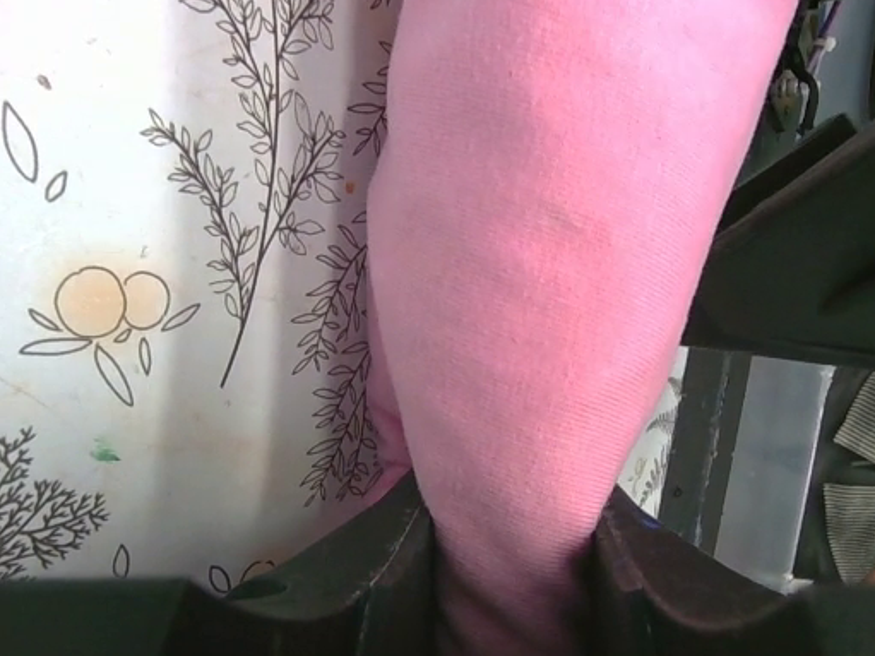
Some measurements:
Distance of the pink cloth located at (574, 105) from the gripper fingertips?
8.2 centimeters
